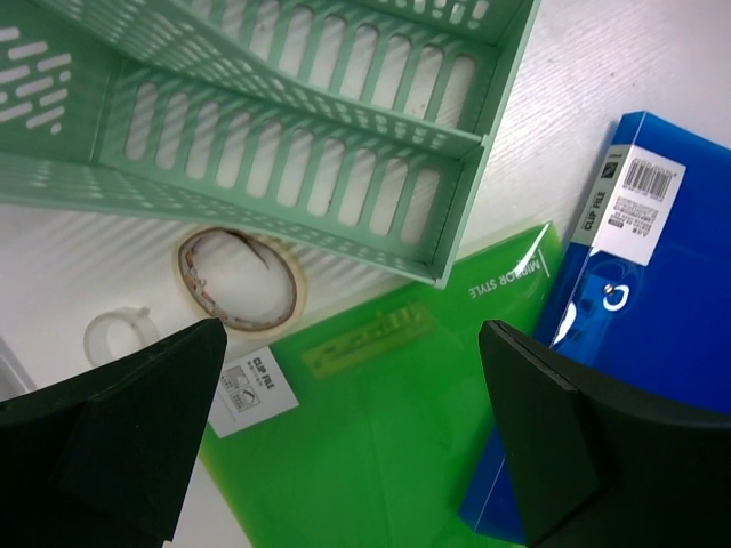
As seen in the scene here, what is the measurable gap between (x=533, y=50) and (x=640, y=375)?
241 millimetres

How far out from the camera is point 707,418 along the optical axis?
2.69 inches

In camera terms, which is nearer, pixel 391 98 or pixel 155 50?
pixel 155 50

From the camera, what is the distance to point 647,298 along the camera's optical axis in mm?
307

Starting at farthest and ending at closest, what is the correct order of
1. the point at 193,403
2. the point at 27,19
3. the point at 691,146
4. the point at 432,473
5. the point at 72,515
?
the point at 432,473, the point at 691,146, the point at 27,19, the point at 193,403, the point at 72,515

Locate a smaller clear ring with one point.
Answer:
[118,335]

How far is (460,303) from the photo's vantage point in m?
0.324

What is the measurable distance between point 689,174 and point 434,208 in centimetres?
16.9

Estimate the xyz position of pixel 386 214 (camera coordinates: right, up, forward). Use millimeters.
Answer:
(13, 48, 325)

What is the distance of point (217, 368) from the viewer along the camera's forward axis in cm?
14.4

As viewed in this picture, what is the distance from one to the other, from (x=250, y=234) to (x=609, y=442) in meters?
0.294

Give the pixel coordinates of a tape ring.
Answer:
(241, 277)

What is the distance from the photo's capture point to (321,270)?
1.095 feet

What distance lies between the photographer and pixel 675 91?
11.94 inches

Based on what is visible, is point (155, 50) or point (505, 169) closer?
point (155, 50)

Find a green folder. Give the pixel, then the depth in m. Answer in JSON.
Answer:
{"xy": [388, 434], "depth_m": 0.345}

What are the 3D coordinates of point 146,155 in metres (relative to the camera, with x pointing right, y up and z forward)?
(-0.163, 0.091, 0.325)

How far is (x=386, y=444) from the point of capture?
346 mm

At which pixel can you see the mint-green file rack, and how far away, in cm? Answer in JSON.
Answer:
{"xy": [296, 126], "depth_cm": 31.8}

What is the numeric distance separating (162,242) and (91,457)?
0.284m

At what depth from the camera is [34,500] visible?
0.066 m
